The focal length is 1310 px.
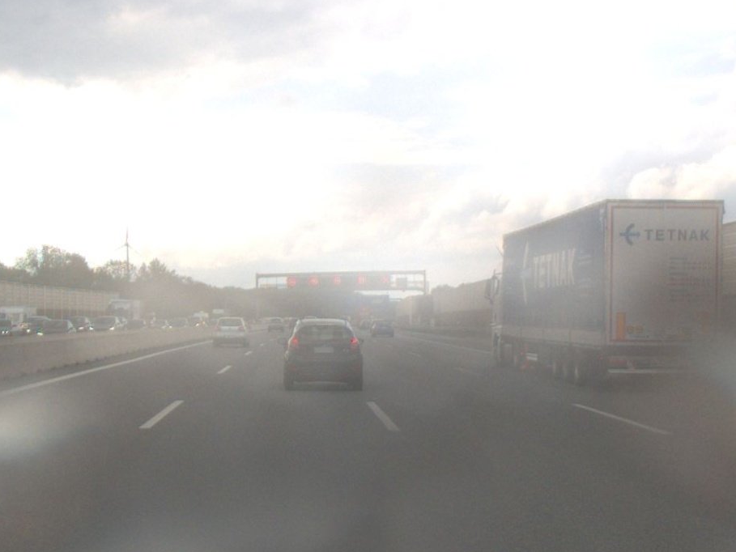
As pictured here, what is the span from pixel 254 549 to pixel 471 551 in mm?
1445

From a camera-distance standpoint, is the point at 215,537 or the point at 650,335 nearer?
the point at 215,537

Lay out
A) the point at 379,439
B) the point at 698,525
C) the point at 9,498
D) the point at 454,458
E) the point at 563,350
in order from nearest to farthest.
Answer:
the point at 698,525
the point at 9,498
the point at 454,458
the point at 379,439
the point at 563,350

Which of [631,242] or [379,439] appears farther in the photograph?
[631,242]

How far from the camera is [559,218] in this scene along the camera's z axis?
33.5m

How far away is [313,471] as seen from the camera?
1278 centimetres

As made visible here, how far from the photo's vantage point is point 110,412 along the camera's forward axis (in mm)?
20846

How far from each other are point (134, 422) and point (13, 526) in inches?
371

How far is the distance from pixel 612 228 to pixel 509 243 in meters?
12.6

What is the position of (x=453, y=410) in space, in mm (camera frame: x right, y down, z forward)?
(1400, 2125, 21625)

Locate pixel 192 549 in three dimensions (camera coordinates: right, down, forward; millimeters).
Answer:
(-1174, 1739, 8651)

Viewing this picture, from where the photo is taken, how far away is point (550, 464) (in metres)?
13.8

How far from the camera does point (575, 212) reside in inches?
1246

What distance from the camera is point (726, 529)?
383 inches

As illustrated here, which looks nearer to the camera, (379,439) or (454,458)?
(454,458)

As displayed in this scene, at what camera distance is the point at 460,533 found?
30.4ft

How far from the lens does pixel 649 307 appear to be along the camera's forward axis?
27444 millimetres

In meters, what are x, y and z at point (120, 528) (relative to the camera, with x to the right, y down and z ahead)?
(-1.81, 1.76, 9.45)

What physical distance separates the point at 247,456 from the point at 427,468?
223 centimetres

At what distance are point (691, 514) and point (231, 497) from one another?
3.77 m

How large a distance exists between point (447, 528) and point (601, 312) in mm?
19382

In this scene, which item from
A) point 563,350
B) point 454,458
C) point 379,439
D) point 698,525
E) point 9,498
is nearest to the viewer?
point 698,525

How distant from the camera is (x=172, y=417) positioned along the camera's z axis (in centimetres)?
1995
